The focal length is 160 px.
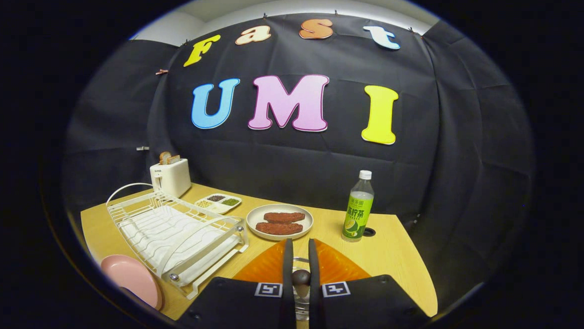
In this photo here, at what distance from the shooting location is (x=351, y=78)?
603 millimetres

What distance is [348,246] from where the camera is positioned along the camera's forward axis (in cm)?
34.5

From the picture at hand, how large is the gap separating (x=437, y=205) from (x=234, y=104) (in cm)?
113.6

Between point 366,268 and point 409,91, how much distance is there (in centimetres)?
83.6

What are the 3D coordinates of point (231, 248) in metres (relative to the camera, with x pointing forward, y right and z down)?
(0.309, -0.144, 0.216)

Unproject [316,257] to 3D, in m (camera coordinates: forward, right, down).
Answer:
(0.097, 0.017, 0.076)

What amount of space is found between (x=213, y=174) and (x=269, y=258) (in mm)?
800

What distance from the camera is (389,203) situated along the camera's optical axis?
2.147 ft

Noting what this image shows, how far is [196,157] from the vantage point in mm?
797

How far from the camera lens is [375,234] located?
0.391m

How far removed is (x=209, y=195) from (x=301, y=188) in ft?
1.333

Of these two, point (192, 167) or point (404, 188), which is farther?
point (192, 167)

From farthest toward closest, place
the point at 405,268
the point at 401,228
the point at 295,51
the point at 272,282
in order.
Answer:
the point at 295,51
the point at 401,228
the point at 405,268
the point at 272,282

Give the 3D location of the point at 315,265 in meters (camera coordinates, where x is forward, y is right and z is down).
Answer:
(0.086, 0.014, 0.076)

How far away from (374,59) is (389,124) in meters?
0.403

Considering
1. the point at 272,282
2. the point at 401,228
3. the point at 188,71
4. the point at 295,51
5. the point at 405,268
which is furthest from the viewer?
the point at 188,71

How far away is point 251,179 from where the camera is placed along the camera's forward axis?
74.9 centimetres

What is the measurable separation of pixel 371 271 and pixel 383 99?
732 mm

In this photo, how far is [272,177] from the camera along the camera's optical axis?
0.728m

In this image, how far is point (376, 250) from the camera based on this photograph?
312mm

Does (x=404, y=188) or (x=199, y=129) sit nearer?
(x=404, y=188)

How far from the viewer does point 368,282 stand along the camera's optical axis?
5.5 cm
